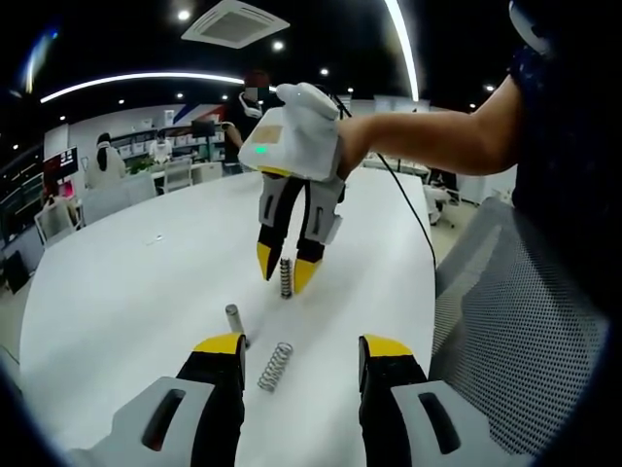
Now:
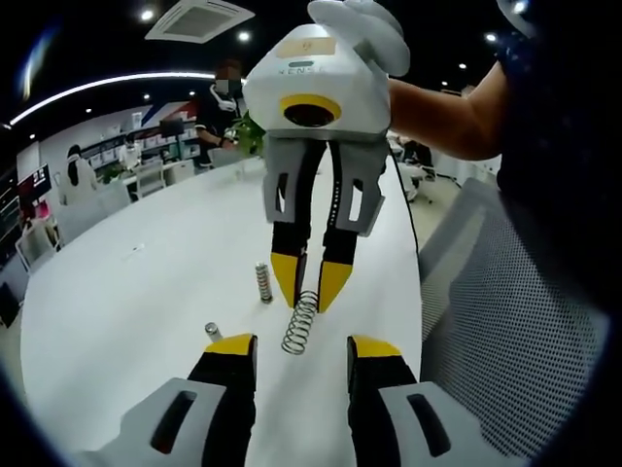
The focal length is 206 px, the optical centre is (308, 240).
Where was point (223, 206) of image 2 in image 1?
[249, 207]
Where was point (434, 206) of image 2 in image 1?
[456, 230]
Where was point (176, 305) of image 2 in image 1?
[194, 290]
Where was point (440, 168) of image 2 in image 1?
[465, 193]
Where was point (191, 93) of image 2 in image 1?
[224, 97]
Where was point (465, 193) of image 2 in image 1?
[482, 211]
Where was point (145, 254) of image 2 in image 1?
[168, 241]
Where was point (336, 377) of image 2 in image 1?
[345, 373]
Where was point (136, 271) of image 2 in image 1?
[157, 256]
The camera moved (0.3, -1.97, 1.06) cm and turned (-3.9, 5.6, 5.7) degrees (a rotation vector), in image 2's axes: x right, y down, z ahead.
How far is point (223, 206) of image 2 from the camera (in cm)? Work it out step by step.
In image 1: (249, 207)
Lens distortion: too large to triangulate
Depth by eye ≈ 57.3 cm
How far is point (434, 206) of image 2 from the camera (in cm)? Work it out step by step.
In image 1: (456, 230)
Lens distortion: too large to triangulate
Depth by eye ≈ 283.9 cm
